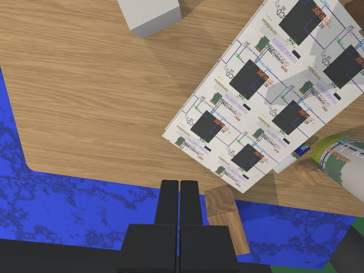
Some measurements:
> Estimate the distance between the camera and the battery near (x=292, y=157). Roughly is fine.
0.21 m
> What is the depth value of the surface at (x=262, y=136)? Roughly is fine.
0.19 m
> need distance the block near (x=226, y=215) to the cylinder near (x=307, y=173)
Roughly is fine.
0.11 m
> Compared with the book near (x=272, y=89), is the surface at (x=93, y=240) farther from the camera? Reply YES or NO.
YES
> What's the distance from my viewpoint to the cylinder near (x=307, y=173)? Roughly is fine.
0.20 m
